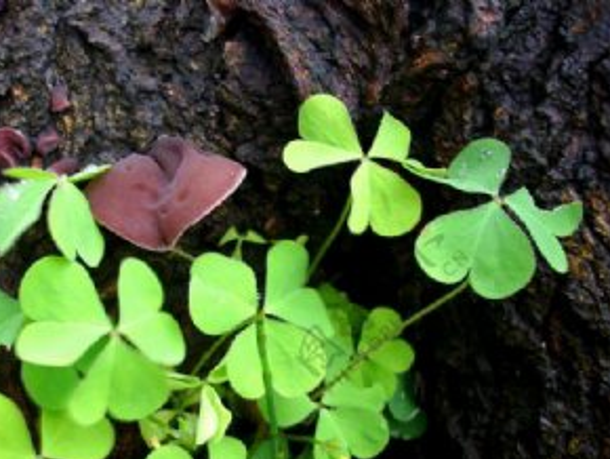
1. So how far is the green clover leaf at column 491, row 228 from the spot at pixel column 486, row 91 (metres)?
approximately 0.029 metres
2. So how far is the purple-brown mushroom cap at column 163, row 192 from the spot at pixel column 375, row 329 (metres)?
approximately 0.061 metres
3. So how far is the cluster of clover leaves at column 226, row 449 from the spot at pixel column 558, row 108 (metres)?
approximately 0.091 metres
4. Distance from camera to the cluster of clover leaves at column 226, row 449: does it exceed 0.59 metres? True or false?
false
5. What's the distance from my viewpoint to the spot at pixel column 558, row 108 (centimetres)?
approximately 27.5 centimetres
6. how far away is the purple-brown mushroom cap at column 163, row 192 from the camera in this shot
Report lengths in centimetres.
approximately 26.8 centimetres
